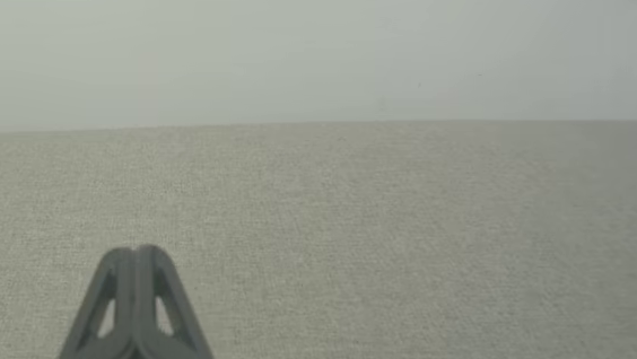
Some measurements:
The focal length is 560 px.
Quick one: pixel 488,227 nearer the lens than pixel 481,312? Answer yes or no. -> no
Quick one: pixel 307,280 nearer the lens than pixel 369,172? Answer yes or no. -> yes
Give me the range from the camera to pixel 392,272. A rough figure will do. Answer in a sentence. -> As far as I can tell, pixel 392,272 is 31 cm from the camera.
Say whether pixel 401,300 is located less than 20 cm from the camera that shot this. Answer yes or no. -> no
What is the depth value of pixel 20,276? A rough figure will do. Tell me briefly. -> The depth of pixel 20,276 is 27 cm.
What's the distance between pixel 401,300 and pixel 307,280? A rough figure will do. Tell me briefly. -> Straight-line distance, pixel 401,300 to pixel 307,280: 5 cm.
